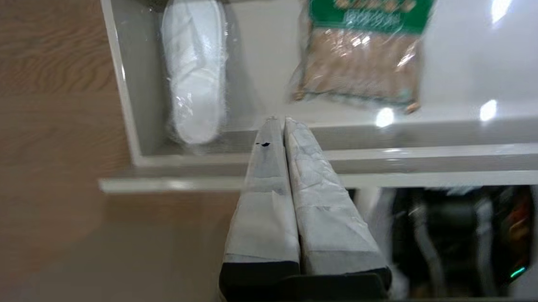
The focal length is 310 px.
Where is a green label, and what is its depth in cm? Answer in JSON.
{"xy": [359, 16], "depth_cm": 45.9}
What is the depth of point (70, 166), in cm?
118.2
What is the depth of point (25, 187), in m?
1.216
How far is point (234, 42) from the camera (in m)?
0.564
